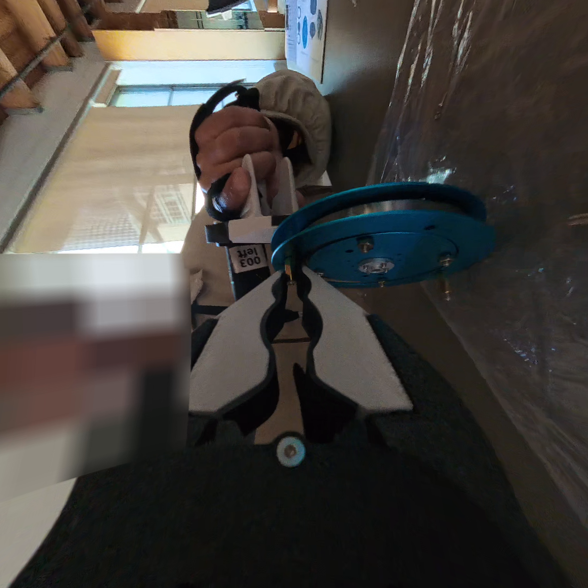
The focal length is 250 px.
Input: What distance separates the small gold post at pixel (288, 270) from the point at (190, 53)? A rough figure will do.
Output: ~5.34 metres
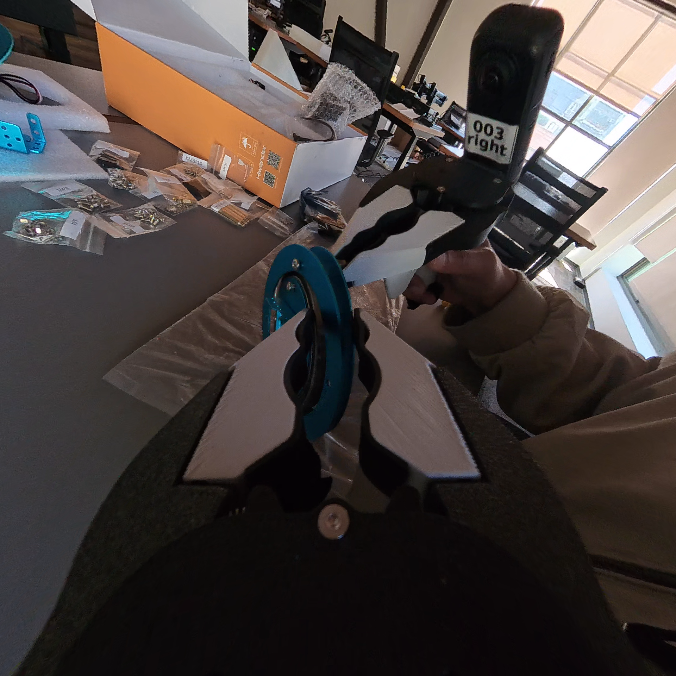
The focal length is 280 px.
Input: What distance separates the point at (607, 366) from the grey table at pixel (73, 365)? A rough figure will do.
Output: ~0.44 metres
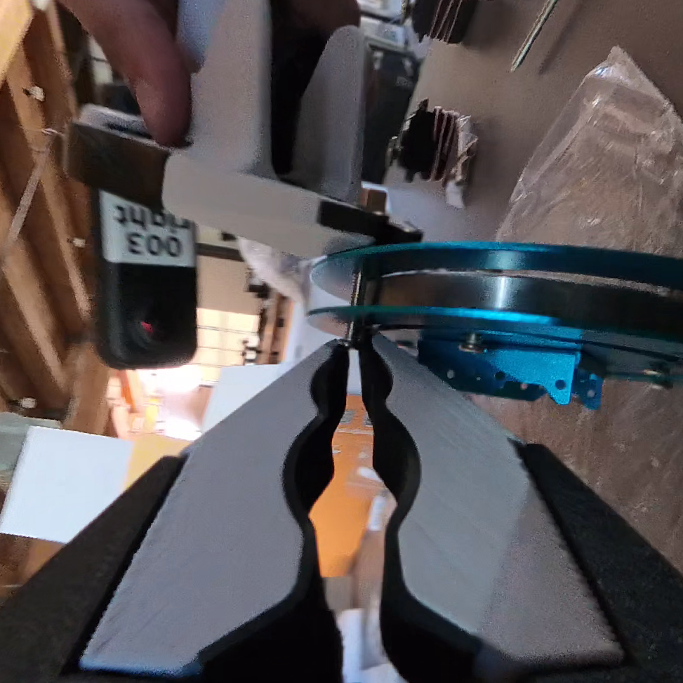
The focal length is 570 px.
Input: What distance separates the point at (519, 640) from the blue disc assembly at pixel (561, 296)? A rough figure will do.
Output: ~0.06 metres
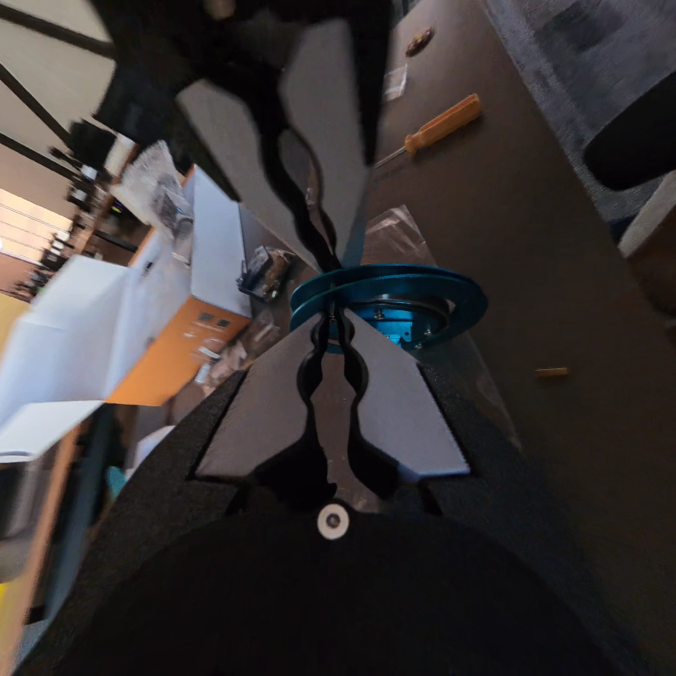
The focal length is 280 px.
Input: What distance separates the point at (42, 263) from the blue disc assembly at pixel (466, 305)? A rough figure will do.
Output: ~6.70 metres
